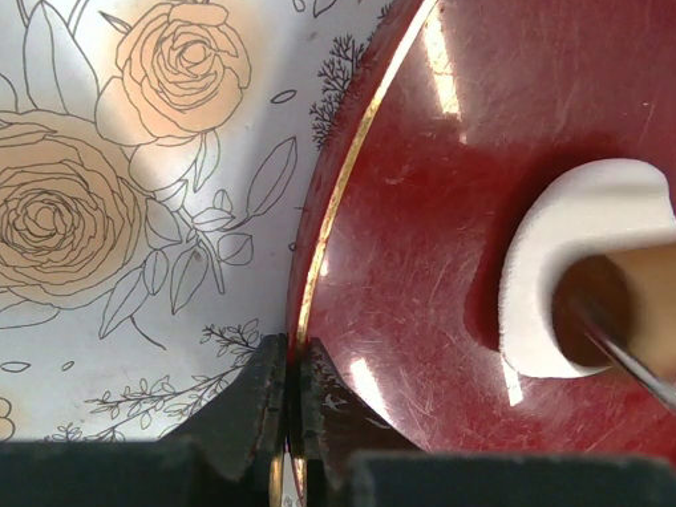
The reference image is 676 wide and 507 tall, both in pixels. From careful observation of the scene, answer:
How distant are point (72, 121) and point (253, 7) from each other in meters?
0.043

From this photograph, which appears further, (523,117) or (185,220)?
(523,117)

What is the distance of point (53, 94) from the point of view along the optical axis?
0.346 feet

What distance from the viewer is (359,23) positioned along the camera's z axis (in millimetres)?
128

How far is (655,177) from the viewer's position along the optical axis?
0.568ft

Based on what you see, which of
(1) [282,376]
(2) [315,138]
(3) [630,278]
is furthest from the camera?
(3) [630,278]

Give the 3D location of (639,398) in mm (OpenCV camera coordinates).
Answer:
(120, 58, 233)

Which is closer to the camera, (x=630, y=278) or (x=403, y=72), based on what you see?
(x=403, y=72)

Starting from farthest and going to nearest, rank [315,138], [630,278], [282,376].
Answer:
[630,278]
[315,138]
[282,376]

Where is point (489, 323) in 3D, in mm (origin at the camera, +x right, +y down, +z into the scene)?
(45, 21, 175)

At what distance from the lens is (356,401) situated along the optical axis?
9.7 centimetres

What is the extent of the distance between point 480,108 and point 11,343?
122 mm

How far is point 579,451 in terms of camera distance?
227 mm

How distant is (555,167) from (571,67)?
2.7 centimetres

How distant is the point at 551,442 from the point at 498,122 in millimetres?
130

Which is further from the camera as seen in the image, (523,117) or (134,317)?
(523,117)

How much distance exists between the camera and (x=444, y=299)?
6.41 inches

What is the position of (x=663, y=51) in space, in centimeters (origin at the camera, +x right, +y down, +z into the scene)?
(9.0, -5.6, 16.5)

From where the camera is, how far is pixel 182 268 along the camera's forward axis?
13.1 cm

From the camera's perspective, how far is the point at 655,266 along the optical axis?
156 millimetres

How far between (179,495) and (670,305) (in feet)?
0.491

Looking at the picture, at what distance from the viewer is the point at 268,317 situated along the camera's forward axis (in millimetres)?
147

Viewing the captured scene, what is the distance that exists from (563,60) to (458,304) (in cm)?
7.0
